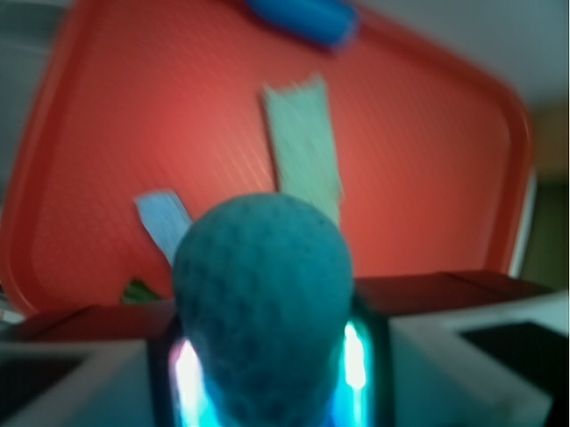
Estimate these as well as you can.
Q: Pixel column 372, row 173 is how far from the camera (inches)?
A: 9.7
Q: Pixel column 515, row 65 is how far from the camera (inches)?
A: 10.2
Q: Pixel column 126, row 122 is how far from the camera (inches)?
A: 8.1
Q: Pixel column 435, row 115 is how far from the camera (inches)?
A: 10.1
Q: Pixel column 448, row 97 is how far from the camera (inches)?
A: 10.2
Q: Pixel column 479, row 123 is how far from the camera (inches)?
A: 10.6
